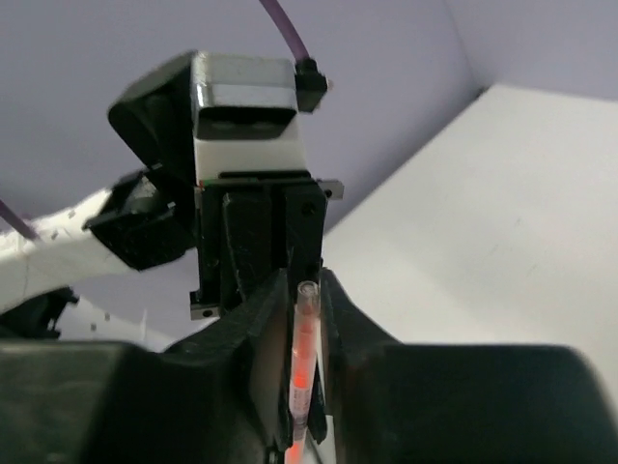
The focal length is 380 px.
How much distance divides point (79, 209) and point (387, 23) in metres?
0.653

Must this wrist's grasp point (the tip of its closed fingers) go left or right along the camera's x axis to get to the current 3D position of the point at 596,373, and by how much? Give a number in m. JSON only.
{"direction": "right", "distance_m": 0.299}

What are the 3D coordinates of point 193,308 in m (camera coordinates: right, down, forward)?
(-0.075, 0.048, 0.229)

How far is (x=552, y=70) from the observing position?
0.668 metres

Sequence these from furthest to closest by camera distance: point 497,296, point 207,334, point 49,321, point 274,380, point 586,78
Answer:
point 586,78 > point 497,296 > point 49,321 > point 274,380 > point 207,334

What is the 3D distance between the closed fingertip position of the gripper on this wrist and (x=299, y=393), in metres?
0.057

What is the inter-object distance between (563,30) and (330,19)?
384 millimetres

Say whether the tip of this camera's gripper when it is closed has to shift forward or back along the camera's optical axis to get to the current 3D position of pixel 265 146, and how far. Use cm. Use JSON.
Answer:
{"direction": "forward", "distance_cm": 4.0}

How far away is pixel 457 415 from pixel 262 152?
0.174m

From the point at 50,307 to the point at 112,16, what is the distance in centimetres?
42.8

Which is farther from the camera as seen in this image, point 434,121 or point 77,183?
point 434,121

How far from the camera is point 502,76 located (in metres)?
0.782

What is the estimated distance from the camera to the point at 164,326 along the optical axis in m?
0.808

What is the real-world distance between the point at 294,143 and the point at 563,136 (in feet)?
1.981

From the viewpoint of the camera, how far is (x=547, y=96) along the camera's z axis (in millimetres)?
697

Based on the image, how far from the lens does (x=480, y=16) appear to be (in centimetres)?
71.8

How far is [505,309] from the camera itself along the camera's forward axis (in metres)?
0.492

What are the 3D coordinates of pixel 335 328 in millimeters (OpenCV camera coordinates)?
(4, 23, 87)

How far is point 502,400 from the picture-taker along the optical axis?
0.031m

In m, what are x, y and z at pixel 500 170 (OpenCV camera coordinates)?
(0.315, -0.101, 0.648)

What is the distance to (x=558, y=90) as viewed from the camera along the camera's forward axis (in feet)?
2.258

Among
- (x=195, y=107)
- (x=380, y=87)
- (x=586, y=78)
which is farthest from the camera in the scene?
(x=380, y=87)

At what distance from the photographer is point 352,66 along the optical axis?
0.734 m

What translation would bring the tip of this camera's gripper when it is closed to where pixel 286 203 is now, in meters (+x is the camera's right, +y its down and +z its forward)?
(-0.009, -0.032, 0.037)

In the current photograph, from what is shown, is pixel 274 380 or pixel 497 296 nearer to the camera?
pixel 274 380

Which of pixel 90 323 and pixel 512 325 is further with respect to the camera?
pixel 512 325

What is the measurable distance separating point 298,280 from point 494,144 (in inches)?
24.79
